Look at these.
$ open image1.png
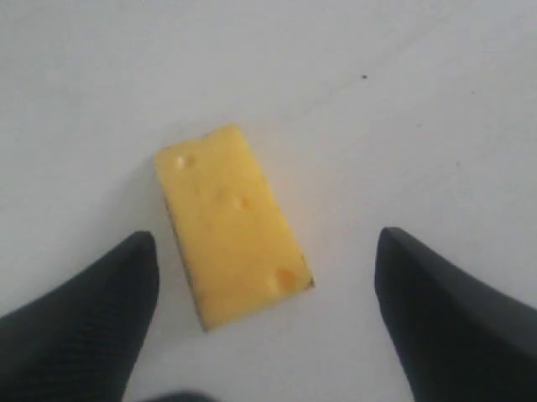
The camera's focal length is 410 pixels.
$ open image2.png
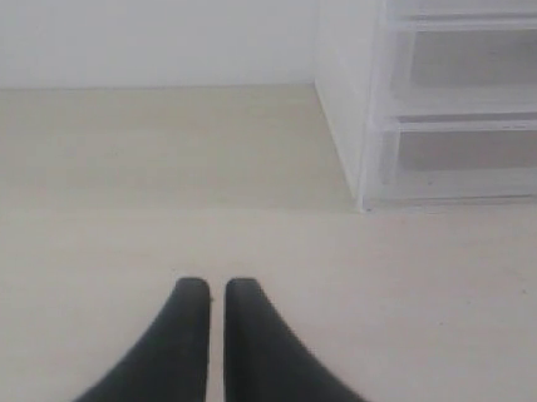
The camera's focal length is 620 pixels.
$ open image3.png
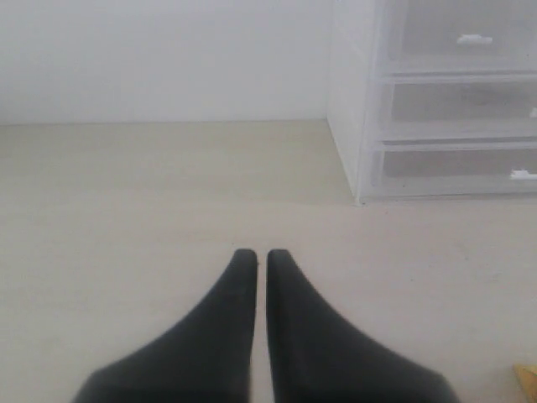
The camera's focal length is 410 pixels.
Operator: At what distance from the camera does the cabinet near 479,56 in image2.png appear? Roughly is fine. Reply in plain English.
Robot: I'd estimate 438 mm.
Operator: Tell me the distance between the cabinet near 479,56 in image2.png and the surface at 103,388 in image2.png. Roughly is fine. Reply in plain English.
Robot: It comes to 416 mm.
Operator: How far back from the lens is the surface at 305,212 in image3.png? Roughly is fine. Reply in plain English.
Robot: I'd estimate 468 mm.
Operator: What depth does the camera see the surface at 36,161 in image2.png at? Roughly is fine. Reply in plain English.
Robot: 542 mm from the camera.
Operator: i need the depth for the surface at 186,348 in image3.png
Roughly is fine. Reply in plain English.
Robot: That's 65 mm.
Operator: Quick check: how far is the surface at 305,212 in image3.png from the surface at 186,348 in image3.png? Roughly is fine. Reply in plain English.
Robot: Just about 407 mm.
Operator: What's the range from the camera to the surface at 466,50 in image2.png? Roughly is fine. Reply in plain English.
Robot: Estimated at 434 mm.
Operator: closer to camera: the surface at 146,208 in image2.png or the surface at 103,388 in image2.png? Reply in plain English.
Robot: The surface at 103,388 in image2.png is in front.
